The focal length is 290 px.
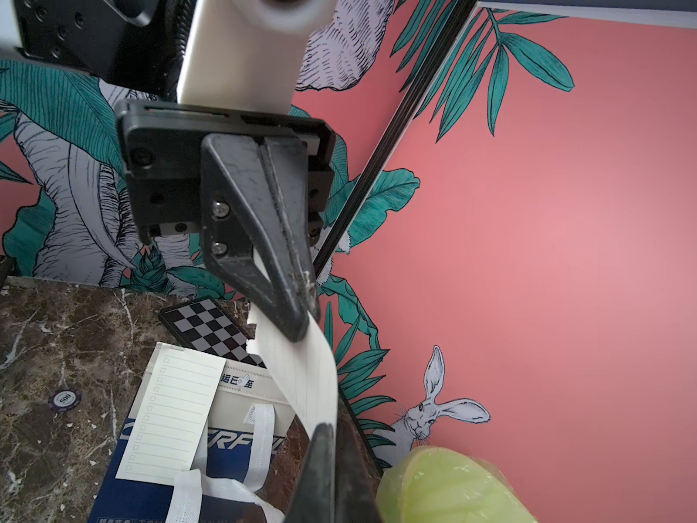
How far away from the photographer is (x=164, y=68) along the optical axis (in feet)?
0.595

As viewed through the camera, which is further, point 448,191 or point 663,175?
point 448,191

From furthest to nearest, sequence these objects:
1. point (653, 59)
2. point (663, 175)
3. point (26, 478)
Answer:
point (653, 59)
point (663, 175)
point (26, 478)

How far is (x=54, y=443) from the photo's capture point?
1.273ft

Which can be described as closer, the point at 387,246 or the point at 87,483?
the point at 87,483

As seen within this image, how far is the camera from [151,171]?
0.371 feet

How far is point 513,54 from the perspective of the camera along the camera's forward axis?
688 mm

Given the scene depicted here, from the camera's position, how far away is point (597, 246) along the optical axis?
0.535 meters

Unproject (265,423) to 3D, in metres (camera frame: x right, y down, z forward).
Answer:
(-0.105, 0.191, 0.358)

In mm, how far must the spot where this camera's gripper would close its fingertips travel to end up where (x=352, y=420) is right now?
748

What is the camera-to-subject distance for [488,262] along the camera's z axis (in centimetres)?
64.5

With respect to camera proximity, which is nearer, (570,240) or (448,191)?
(570,240)

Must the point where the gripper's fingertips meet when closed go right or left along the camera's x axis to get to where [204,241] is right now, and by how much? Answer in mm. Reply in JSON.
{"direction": "left", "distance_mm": 65}

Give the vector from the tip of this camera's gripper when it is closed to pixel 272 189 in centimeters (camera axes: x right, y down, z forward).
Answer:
(-2.5, -8.0, 2.6)

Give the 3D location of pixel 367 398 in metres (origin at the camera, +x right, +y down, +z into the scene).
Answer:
(0.048, 0.341, 0.781)

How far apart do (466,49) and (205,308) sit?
89.5 cm

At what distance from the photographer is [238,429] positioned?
366 millimetres

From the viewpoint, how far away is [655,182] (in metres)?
0.504

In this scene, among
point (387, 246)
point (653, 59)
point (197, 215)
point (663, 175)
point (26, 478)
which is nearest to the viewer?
point (197, 215)

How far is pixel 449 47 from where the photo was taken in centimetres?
78.7

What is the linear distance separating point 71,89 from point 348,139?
575 mm

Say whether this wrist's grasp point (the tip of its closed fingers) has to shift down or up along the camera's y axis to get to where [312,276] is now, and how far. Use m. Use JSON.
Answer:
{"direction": "up", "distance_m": 0.047}

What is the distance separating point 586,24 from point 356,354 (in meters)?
0.830

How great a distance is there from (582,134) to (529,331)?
0.354 meters

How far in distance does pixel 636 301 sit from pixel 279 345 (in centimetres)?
60.4

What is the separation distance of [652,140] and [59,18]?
748 millimetres

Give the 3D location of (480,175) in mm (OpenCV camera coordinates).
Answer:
(295, -180, 689)
